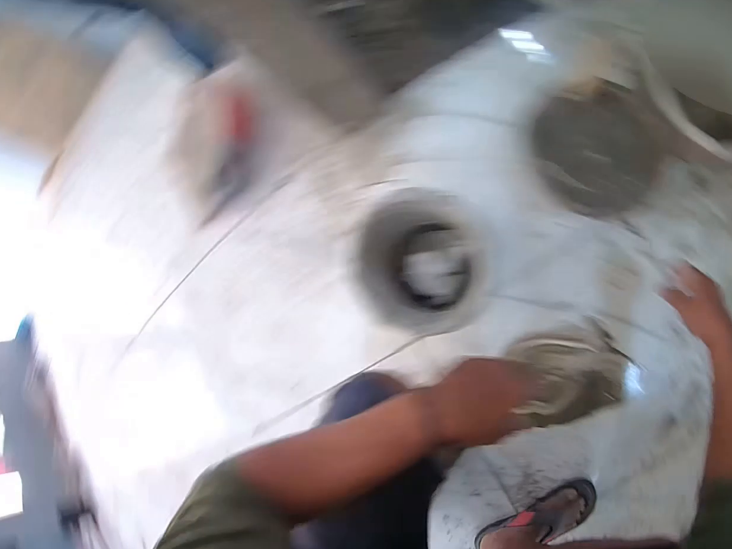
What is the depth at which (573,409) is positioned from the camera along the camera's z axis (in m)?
0.570

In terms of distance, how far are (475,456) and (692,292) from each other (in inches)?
19.99

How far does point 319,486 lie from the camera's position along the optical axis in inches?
11.15

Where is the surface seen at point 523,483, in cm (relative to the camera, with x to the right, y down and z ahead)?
(30.7, 42.3, 59.6)

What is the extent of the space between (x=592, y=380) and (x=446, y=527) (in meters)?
0.449

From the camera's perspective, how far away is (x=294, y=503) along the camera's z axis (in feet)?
0.928

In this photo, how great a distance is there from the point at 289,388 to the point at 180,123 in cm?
80.5

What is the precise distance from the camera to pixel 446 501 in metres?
0.650

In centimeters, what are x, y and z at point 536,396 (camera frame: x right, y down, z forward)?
(31.5, 22.9, 60.0)

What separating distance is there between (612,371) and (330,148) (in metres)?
0.786

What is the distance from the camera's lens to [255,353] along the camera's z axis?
875mm

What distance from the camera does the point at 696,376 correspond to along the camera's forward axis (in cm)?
46.9

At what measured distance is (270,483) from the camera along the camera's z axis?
0.281 metres

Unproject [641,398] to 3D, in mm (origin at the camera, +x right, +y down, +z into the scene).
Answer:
(521, 236, 519)

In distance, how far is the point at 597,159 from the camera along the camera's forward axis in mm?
533

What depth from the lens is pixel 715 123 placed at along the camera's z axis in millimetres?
340

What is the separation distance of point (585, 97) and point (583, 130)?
6.1cm

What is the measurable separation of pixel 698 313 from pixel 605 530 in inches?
22.01
